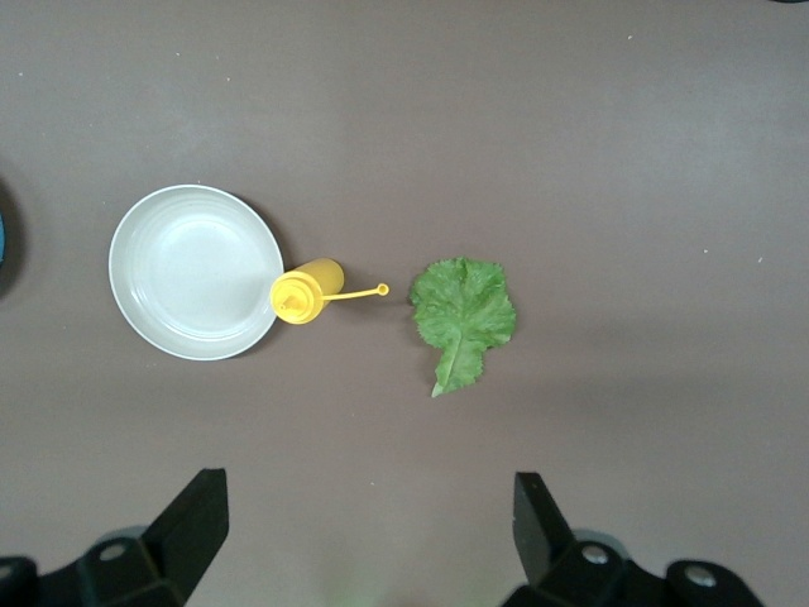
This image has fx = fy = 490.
[request] Imagine showing someone this image flipped left-to-right; which object would they see farther left, the green lettuce leaf or the yellow squeeze bottle at (301, 291)?
[reply] The green lettuce leaf.
[request] Looking from the camera, where would a wedge on the yellow squeeze bottle at (301, 291) stop it from drifting sideways into the green lettuce leaf, left or right?
[reply] Right.
